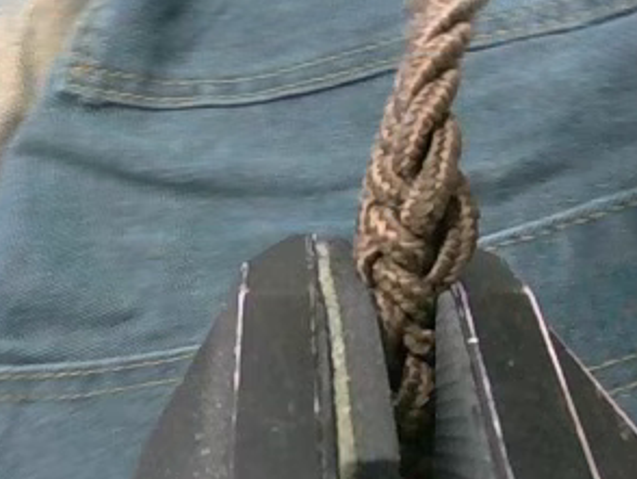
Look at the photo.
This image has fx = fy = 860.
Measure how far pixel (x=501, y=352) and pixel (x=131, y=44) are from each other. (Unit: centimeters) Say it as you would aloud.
Twenty-four centimetres
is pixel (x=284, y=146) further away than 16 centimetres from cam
Yes
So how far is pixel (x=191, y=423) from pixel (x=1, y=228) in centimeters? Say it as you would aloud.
Twenty-three centimetres
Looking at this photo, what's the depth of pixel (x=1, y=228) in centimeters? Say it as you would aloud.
Twenty-seven centimetres
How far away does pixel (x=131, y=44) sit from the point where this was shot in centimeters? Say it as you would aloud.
Twenty-eight centimetres
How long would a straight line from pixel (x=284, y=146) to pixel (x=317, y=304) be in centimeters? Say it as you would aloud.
Eighteen centimetres
